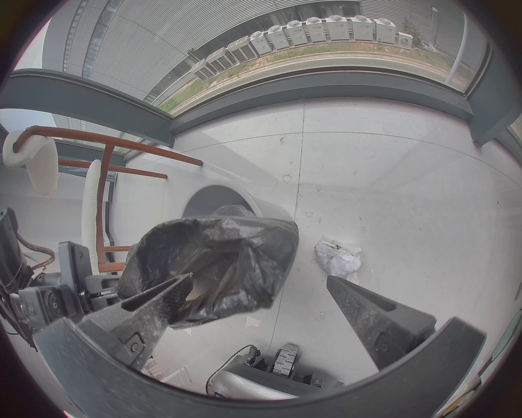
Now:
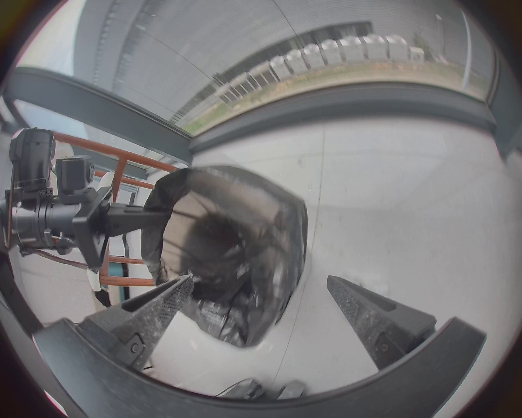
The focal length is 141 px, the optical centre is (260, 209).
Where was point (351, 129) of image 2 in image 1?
[329, 110]
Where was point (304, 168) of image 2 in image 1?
[285, 146]
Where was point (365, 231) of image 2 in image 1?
[340, 201]
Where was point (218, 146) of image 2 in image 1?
[200, 126]
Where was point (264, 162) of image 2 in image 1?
[247, 141]
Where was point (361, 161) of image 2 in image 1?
[337, 140]
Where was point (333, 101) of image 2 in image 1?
[313, 84]
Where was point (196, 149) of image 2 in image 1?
[177, 131]
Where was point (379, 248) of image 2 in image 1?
[353, 215]
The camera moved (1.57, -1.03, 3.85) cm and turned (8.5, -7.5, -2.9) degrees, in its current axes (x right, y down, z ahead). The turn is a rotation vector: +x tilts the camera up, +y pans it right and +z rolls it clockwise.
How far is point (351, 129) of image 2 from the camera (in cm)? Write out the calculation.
Same point in image 1: (329, 110)
Lens distortion: too large to triangulate
Depth by eye ≈ 33.5 cm
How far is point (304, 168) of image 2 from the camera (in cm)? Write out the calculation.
Same point in image 1: (285, 146)
Lens distortion: small
Without the rotation = (285, 146) rotated by (-8.5, 7.5, 2.9) degrees = (305, 170)
Disparity in y = 170 − 168 = 2 px, too small to triangulate
Depth by eye ≈ 40.1 cm
